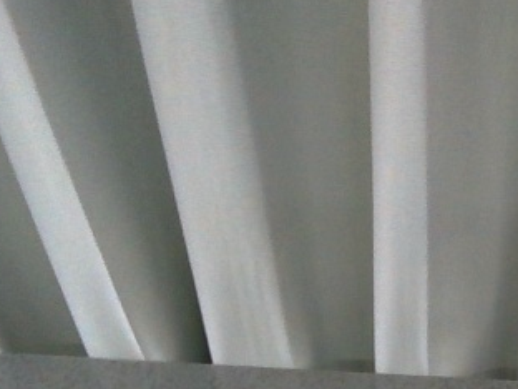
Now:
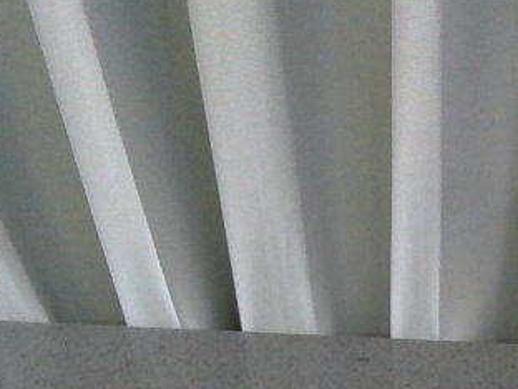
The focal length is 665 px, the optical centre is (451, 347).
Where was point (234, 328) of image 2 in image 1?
[203, 360]
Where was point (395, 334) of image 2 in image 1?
[380, 369]
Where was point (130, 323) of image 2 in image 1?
[89, 353]
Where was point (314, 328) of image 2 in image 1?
[290, 361]
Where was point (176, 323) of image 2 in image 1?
[139, 354]
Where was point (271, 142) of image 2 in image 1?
[233, 163]
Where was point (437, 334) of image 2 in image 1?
[425, 369]
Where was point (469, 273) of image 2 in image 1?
[460, 305]
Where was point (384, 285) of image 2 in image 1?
[367, 313]
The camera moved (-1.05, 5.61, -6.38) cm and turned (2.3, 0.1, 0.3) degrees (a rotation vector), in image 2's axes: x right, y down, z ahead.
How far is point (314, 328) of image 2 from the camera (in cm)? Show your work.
Match in image 1: (290, 361)
Lens distortion: small
With the camera's turn undone = (290, 361) rotated by (-2.3, -0.1, -0.3) degrees = (289, 389)
Disparity in y = 389 - 328 = 61 px
Pixels from centre = 389 - 347 = 42 px
Depth = (focal length * move down - pixels from centre * move ahead) / disparity = (665 * 5.61 - 42 * (-6.38)) / 61 = (3730.65 - (-267.96)) / 61 = 3998.61 / 61 = 65.6 cm
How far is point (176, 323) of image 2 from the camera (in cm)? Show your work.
Match in image 1: (139, 354)
Lens distortion: small
With the camera's turn undone = (139, 354) rotated by (-2.3, -0.1, -0.3) degrees = (137, 382)
Disparity in y = 382 - 323 = 59 px
Pixels from centre = 382 - 347 = 35 px
Depth = (focal length * move down - pixels from centre * move ahead) / disparity = (665 * 5.61 - 35 * (-6.38)) / 59 = (3730.65 - (-223.3)) / 59 = 3953.95 / 59 = 67.0 cm
